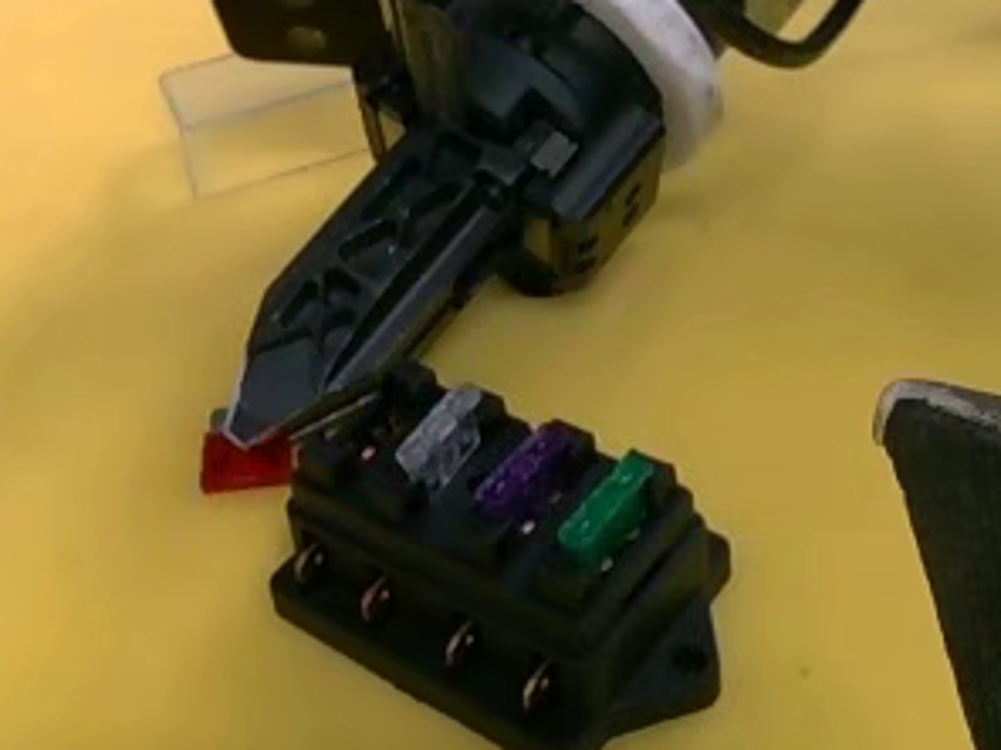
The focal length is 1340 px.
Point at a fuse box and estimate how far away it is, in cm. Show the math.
Position in the image: (498, 562)
Edge pixels: (302, 467), (720, 675)
Size in pixels = √((720 − 302)² + (675 − 467)²) = 467 px
Physical size ≈ 7.1 cm
Depth = focal length × physical size / size in pixels = 1340 × 7.1 / 467 = 20.4 cm
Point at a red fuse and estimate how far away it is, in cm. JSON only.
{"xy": [245, 461], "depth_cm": 24.9}
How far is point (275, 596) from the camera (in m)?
0.22
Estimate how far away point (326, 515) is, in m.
0.21
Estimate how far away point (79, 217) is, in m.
0.34
